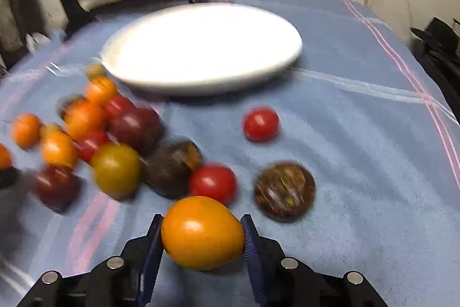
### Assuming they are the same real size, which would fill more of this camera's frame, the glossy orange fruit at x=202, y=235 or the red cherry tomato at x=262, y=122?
the glossy orange fruit

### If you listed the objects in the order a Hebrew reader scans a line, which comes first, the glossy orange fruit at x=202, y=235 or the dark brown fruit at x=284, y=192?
the dark brown fruit

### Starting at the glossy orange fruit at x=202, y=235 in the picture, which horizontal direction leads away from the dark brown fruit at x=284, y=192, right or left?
left

